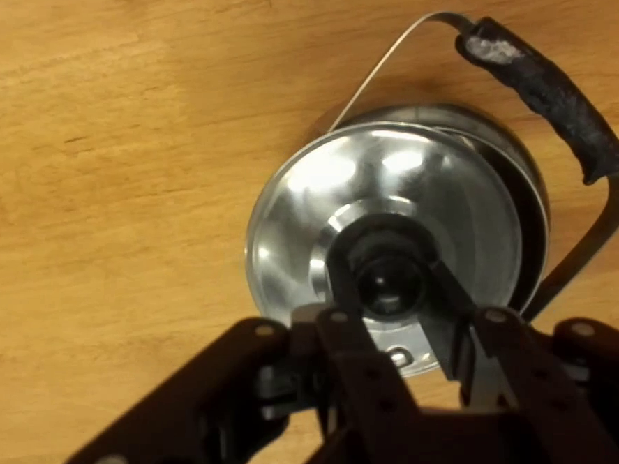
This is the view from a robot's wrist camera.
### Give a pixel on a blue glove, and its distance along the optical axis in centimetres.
Not in frame

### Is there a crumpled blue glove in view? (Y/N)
N

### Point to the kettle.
(457, 116)

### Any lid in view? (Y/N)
Y

